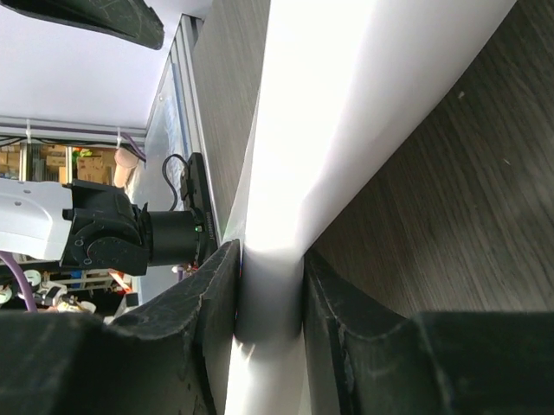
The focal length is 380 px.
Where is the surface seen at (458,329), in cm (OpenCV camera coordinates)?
(1.6, 1.1, 3.3)

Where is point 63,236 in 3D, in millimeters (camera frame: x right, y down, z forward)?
(-195, 26, 338)

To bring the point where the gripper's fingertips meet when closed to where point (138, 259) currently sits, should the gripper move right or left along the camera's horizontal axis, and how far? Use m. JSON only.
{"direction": "left", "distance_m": 0.138}

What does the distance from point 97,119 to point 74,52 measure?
16.8cm

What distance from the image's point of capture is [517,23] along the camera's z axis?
0.143 meters

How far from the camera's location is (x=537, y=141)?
0.138 meters

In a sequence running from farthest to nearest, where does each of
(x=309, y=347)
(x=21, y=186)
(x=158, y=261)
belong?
(x=158, y=261), (x=21, y=186), (x=309, y=347)

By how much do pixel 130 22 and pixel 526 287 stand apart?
0.741ft

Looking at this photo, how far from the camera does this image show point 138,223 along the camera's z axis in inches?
15.41

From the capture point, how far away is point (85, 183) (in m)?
0.380

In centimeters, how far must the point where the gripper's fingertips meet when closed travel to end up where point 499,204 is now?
9.5

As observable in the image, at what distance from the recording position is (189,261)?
1.408 ft

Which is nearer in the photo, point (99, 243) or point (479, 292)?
point (479, 292)

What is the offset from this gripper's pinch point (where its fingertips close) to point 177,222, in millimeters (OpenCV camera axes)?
(-107, -1, 266)

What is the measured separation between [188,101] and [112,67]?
0.181 metres

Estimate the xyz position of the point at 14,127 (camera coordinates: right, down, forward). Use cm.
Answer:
(-45.2, -13.8, 63.6)

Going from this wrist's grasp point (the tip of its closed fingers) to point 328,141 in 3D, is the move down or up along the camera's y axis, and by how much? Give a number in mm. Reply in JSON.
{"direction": "up", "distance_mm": 38}

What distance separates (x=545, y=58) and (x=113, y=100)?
66.6 cm

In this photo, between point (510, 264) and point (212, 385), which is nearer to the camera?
point (212, 385)

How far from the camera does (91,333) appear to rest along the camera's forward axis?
0.036 meters

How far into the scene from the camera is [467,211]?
0.534 ft

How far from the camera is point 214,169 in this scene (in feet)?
1.395

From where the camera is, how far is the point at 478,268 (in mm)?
158

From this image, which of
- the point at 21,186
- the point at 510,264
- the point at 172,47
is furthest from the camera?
the point at 172,47

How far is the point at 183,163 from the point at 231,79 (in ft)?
0.479

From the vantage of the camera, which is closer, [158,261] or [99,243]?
[99,243]

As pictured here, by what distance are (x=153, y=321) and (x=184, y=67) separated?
509 mm
